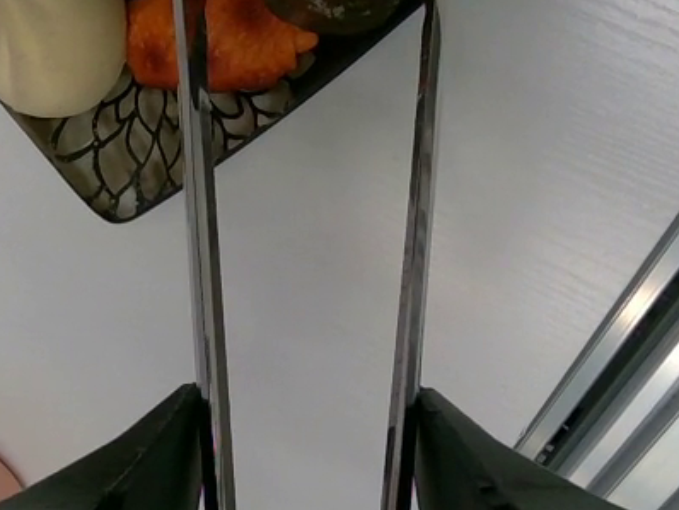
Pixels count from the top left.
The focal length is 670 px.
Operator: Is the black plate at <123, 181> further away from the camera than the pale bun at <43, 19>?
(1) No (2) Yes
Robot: (2) Yes
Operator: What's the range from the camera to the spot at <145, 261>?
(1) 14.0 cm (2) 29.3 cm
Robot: (2) 29.3 cm
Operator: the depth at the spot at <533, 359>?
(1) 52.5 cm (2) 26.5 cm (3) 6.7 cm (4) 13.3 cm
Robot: (2) 26.5 cm
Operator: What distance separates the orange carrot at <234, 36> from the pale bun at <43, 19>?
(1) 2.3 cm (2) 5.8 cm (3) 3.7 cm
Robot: (2) 5.8 cm
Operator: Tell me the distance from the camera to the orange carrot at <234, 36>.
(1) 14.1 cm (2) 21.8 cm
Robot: (2) 21.8 cm
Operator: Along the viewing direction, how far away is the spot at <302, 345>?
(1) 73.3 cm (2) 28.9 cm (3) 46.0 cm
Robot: (2) 28.9 cm
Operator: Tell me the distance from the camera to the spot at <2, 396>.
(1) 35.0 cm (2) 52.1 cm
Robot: (1) 35.0 cm
